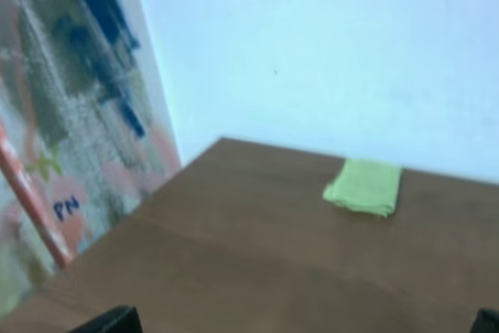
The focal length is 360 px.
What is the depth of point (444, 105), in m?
0.720
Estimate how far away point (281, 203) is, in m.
0.701
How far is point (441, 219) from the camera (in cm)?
64.8
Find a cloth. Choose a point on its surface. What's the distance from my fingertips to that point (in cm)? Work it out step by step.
Where the fingertips would meet: pixel (299, 326), depth ≈ 9.5 cm
Cloth: pixel (361, 191), depth ≈ 68.2 cm
Ahead = object depth − fingertip depth = 68.2 − 9.5 = 58.7 cm
Right of the fingertips ≈ 11.3 cm
Down from the fingertips ≈ -4.9 cm
Distance = √(ahead² + right² + down²) = √(58.7² + 11.3² + (-4.9)²) = 60.0 cm
